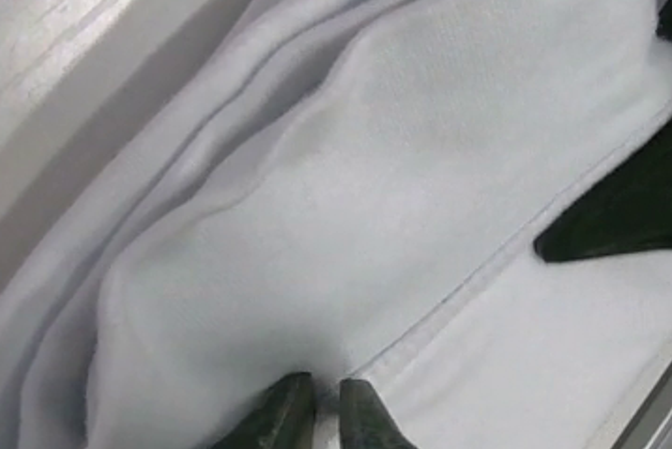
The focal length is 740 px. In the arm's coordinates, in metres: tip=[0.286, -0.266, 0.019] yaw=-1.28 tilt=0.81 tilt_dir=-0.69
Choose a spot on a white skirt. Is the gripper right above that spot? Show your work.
White skirt: at (400, 149)
Where the gripper would land: (311, 383)
Error right in the image: about 0.017 m
Error up in the image: about 0.047 m
Image right, in the arm's axes = (cos(yaw), sin(yaw)) = (cos(-1.28), sin(-1.28)) = (0.287, -0.958)
Image up, in the arm's axes = (-sin(yaw), cos(yaw)) = (0.958, 0.287)
Move = error right * image right + error up * image up = 0.017 * (0.287, -0.958) + 0.047 * (0.958, 0.287) = (0.050, -0.003) m
Goal = tip + move = (0.286, -0.266) + (0.050, -0.003) = (0.336, -0.269) m
Length of the move = sqrt(0.050^2 + (-0.003)^2) = 0.050 m
Lined up (within 0.02 m)? 0.050 >= 0.02, so no
